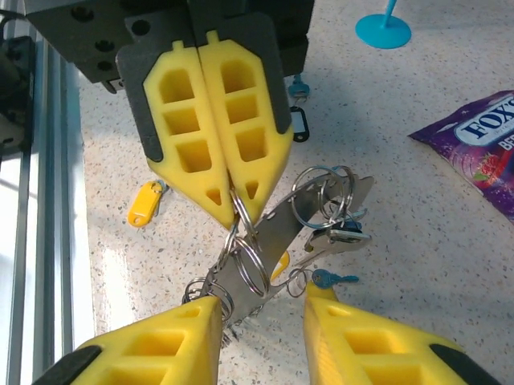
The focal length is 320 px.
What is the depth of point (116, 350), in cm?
6.3
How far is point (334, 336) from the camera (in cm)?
6.7
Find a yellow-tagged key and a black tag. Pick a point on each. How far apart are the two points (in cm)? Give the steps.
Yellow-tagged key: at (144, 203), depth ≈ 29.9 cm
Black tag: at (299, 124), depth ≈ 34.7 cm
Difference across the image ≈ 17.6 cm
Depth difference = 34.7 − 29.9 = 4.8 cm
Straight-line distance = √(difference across the image² + depth difference²) = √(17.6² + 4.8²) = 18.2 cm
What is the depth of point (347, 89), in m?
0.375
